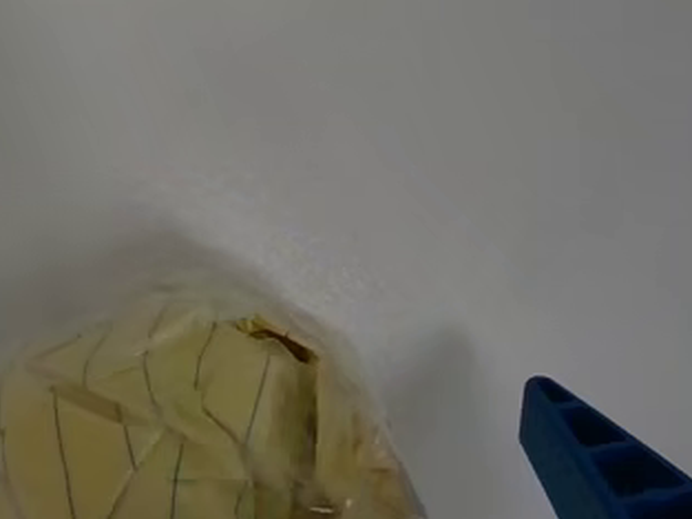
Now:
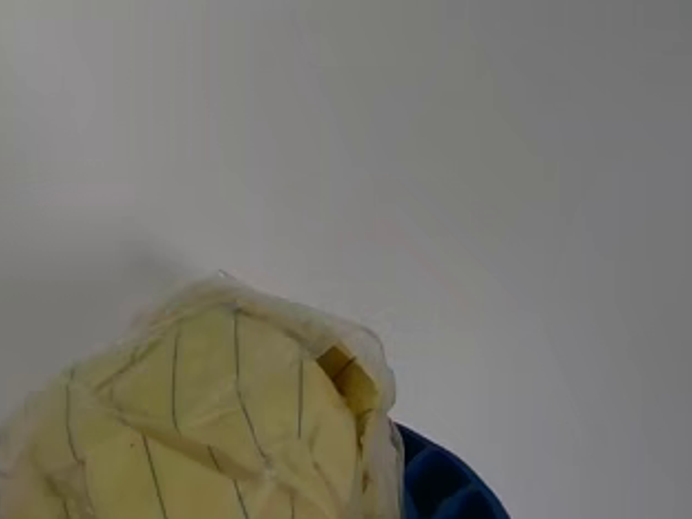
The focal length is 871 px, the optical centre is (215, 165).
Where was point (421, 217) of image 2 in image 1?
[547, 163]
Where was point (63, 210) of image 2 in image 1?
[150, 110]
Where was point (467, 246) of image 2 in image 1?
[594, 201]
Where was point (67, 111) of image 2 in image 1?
out of view
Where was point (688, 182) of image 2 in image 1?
out of view
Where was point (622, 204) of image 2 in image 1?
out of view
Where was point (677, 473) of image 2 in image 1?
out of view
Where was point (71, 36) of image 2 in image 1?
out of view
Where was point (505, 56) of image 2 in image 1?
out of view
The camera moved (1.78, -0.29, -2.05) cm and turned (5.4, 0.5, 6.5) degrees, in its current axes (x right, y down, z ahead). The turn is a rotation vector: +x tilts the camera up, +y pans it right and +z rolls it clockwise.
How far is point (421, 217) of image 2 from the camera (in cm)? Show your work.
In image 1: (547, 163)
Lens distortion: small
Corrected for the turn = (547, 163) rotated by (-5.4, -0.5, -6.5) degrees = (541, 208)
Disparity in x = 541 − 421 = 120 px
Pixels from centre = 541 − 215 = 326 px
Depth = (focal length × move right − pixels from centre × move ahead) ÷ disparity = (871 × 1.78 − 326 × (-2.05)) ÷ 120 = (1550.38 − (-668.3)) ÷ 120 = 2218.68 ÷ 120 = 18.5 cm
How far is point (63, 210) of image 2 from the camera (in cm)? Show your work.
In image 1: (150, 110)
Lens distortion: small
Corrected for the turn = (150, 110) rotated by (-5.4, -0.5, -6.5) degrees = (141, 200)
Disparity in x = 141 − 63 = 78 px
Pixels from centre = 141 − 215 = -74 px
Depth = (focal length × move right − pixels from centre × move ahead) ÷ disparity = (871 × 1.78 − (-74) × (-2.05)) ÷ 78 = (1550.38 − 151.7) ÷ 78 = 1398.68 ÷ 78 = 17.9 cm
